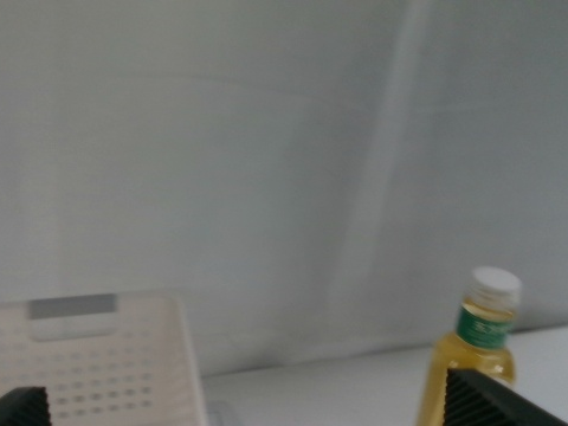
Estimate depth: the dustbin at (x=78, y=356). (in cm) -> I'd say 48.6 cm.
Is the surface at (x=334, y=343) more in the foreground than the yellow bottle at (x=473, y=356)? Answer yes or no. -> no
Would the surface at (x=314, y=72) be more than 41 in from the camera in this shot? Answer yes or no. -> no
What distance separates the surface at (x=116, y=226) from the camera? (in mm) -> I'd estimate 483 mm.
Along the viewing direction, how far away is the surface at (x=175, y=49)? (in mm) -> Approximately 425 mm.
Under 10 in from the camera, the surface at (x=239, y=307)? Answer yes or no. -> no
